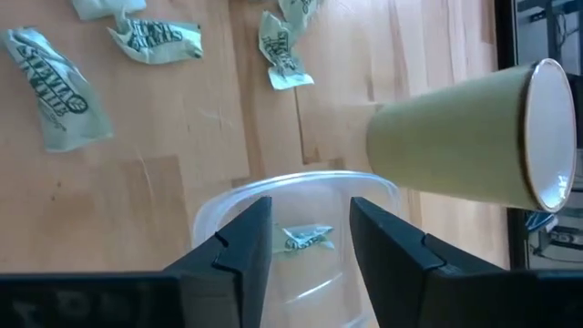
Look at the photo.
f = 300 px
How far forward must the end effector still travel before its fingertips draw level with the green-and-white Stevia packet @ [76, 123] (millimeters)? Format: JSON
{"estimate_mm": 35}
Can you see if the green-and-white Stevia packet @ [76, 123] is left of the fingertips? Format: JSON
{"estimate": true}
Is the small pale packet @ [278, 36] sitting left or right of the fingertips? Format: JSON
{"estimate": "left"}
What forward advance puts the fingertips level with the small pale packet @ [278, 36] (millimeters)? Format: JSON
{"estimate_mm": 117}
